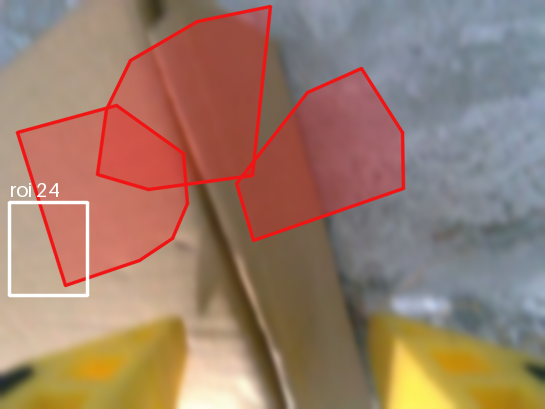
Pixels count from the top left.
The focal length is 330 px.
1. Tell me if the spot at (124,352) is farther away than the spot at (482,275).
Nope.
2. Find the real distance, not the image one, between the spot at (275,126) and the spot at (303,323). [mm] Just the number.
59
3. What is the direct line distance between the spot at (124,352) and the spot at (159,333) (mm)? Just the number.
9
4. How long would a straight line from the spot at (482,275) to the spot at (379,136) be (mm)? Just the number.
57
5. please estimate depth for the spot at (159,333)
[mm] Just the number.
79
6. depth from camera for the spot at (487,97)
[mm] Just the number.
92
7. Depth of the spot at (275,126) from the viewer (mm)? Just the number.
100
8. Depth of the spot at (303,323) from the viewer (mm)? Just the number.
98
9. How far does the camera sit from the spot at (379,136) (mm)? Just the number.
108
